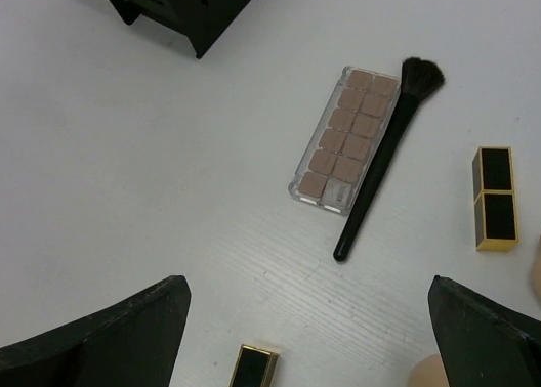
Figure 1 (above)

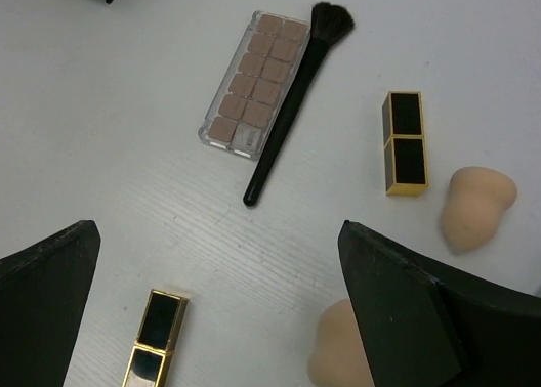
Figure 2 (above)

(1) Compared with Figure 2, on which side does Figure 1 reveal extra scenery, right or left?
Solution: left
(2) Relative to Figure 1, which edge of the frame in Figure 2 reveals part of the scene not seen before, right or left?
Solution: right
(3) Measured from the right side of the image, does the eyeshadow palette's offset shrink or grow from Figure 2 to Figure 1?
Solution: shrink
